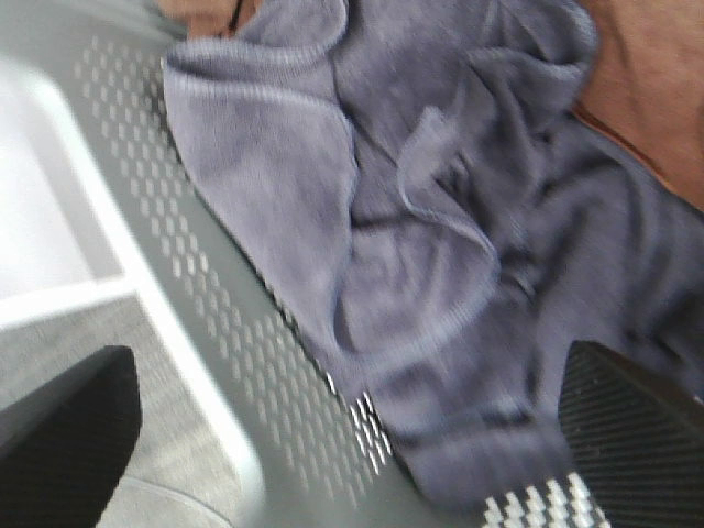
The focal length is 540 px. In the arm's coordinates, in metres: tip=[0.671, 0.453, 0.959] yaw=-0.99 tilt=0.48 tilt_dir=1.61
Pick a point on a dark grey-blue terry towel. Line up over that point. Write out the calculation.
Dark grey-blue terry towel: at (389, 151)
Going straight down, the gripper lands at: (479, 267)
Gap right in the picture ≈ -0.053 m
Gap up in the picture ≈ 0.059 m
Picture right, in the arm's axes = (cos(yaw), sin(yaw)) = (cos(-0.99), sin(-0.99)) = (0.549, -0.836)
Picture up, in the arm's axes = (-sin(yaw), cos(yaw)) = (0.836, 0.549)
Move = gap right · picture right + gap up · picture up = -0.053 · (0.549, -0.836) + 0.059 · (0.836, 0.549) = (0.020, 0.077) m
Target = tip + move = (0.671, 0.453) + (0.020, 0.077) = (0.691, 0.530) m
Length of the move = √(0.020² + 0.077²) = 0.080 m
Lined up to begin with (within 0.02 m)? 0.080 ≥ 0.02, so no
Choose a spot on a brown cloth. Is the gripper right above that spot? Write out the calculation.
Brown cloth: at (644, 92)
Going straight down, the gripper lands at: (479, 267)
Gap right in the picture ≈ 0.066 m
Gap up in the picture ≈ 0.082 m
Picture right, in the arm's axes = (cos(yaw), sin(yaw)) = (cos(-0.99), sin(-0.99)) = (0.549, -0.836)
Picture up, in the arm's axes = (-sin(yaw), cos(yaw)) = (0.836, 0.549)
Move = gap right · picture right + gap up · picture up = 0.066 · (0.549, -0.836) + 0.082 · (0.836, 0.549) = (0.105, -0.010) m
Target = tip + move = (0.671, 0.453) + (0.105, -0.010) = (0.776, 0.443) m
Length of the move = √(0.105² + (-0.010)²) = 0.105 m
Lined up (within 0.02 m)? 0.105 ≥ 0.02, so no
